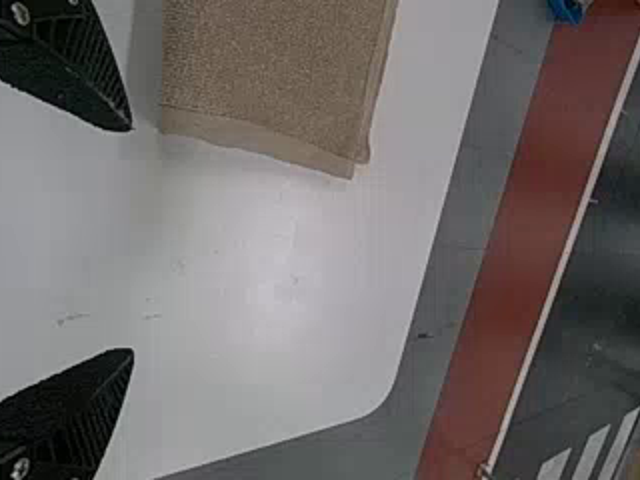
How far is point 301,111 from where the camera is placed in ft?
0.99

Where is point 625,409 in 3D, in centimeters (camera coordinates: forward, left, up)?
(457.3, -314.9, -174.8)

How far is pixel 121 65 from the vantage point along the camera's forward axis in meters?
0.23

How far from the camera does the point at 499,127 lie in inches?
71.69

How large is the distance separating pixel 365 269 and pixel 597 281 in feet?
10.70

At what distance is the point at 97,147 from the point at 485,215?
1933 mm

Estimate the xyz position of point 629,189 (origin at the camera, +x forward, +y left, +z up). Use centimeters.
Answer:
(290.7, -203.1, 33.6)

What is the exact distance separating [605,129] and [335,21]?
268.8cm

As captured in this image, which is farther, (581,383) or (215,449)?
(581,383)

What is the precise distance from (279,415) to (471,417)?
2.45m

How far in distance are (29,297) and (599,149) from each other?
9.387 feet

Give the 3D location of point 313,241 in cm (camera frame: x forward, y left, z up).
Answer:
(34.8, 0.6, -0.1)

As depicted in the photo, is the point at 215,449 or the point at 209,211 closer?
the point at 209,211

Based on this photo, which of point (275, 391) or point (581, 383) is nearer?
point (275, 391)

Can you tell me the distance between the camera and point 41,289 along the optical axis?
0.24m

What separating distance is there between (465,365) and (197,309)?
7.299ft

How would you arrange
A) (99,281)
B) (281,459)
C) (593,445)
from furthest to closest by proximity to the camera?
(593,445) > (281,459) > (99,281)

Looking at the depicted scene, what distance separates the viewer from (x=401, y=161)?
37.8 centimetres

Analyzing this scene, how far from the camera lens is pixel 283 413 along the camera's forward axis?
0.39m

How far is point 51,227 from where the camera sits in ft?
0.76

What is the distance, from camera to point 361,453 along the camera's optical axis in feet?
6.44

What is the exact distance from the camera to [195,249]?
0.29m

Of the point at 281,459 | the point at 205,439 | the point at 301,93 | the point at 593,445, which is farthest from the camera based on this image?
the point at 593,445
